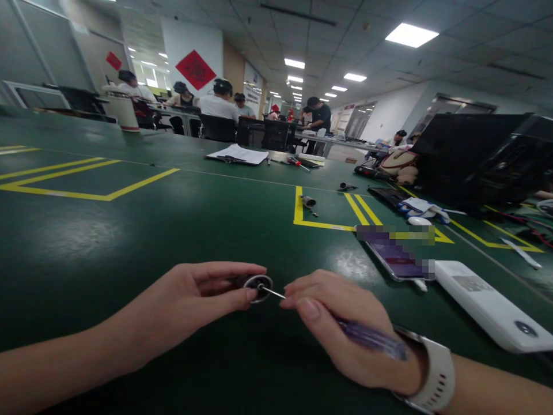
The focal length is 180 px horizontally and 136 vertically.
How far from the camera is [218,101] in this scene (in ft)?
7.123

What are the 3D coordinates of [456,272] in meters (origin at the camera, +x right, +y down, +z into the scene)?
(0.303, 0.144, 0.266)

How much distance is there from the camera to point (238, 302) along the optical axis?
152 millimetres

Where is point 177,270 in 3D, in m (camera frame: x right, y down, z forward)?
(-0.080, 0.069, 0.159)

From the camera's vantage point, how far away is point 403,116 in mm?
5017

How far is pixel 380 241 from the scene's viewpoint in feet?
1.227

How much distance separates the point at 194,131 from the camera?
110.06 inches

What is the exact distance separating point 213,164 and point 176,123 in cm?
450.5

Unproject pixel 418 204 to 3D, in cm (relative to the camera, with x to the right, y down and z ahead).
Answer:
(44.6, -1.2, 51.0)

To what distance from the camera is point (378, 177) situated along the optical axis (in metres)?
0.828

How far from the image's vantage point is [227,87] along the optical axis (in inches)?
85.02

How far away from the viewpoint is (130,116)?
0.957 m

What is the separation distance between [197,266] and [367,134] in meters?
8.842

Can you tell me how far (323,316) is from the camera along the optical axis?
0.395ft
